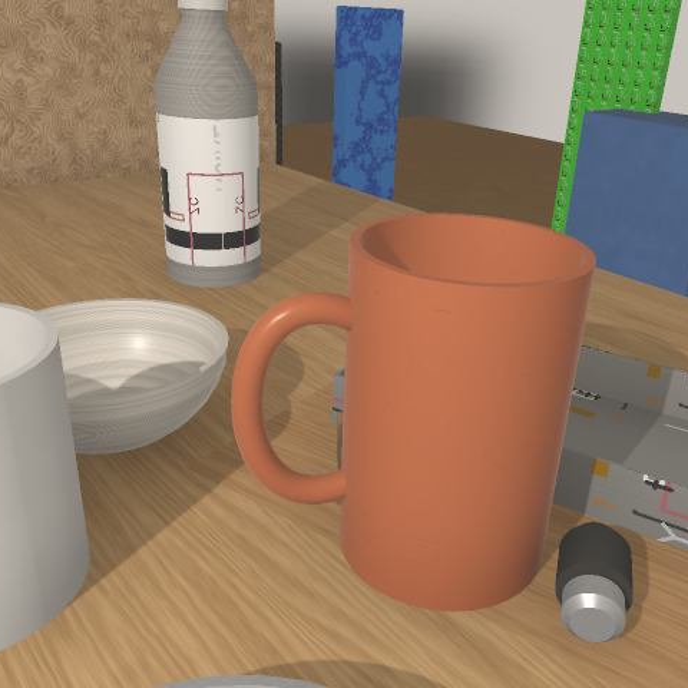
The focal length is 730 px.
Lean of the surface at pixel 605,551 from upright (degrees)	82
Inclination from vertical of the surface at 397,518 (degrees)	0
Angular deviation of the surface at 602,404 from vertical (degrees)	89
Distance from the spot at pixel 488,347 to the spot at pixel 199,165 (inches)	12.5
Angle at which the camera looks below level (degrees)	25
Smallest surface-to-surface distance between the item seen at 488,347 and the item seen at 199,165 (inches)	9.6
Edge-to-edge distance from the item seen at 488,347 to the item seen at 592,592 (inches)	0.2
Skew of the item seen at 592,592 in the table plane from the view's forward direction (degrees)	18
